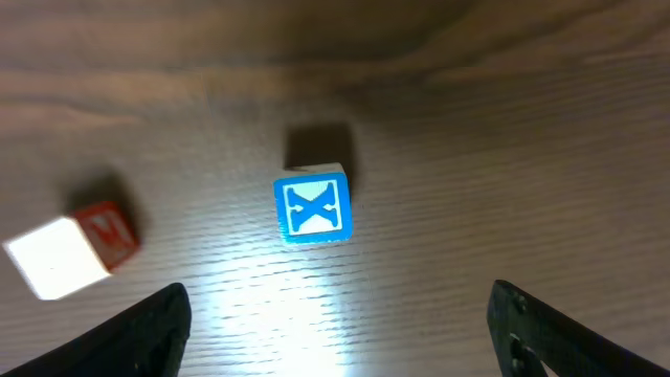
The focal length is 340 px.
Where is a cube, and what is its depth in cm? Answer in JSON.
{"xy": [68, 252], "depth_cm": 14.2}
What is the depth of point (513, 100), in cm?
16.4
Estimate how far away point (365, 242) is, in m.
0.175
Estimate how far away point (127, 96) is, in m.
0.160
